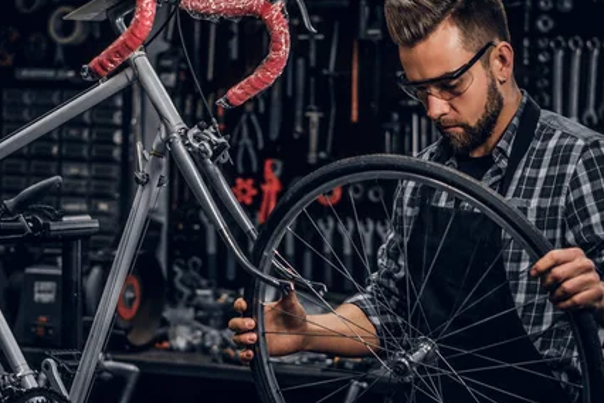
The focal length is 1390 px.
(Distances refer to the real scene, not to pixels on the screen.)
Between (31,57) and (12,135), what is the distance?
2824 mm

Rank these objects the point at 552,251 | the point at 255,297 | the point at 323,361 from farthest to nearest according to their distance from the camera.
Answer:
the point at 323,361 → the point at 255,297 → the point at 552,251

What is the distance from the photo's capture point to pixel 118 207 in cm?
599

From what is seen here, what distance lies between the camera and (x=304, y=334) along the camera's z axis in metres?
3.15

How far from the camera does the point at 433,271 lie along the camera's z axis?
3281 millimetres

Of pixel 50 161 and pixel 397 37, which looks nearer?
pixel 397 37

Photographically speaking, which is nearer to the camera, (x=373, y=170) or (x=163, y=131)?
(x=373, y=170)

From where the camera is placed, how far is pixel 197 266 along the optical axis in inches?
241

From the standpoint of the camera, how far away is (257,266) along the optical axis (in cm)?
302

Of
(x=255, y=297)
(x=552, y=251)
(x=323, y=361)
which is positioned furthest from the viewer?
(x=323, y=361)

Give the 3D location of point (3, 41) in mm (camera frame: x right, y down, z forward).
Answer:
(-1331, -711, 6174)

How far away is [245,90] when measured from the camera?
3227 mm

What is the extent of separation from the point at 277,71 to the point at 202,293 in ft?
8.95

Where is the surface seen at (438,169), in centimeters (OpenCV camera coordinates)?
(27, -6, 271)

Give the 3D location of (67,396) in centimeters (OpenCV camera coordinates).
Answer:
(-59, 49, 346)

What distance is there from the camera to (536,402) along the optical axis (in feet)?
10.1

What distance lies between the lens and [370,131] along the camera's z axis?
19.4 ft

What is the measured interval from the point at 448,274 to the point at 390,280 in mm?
206

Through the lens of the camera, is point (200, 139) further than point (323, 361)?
No

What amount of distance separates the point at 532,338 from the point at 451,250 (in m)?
0.28

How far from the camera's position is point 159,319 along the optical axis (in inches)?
225

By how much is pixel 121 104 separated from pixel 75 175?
37 centimetres

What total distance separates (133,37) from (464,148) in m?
0.79
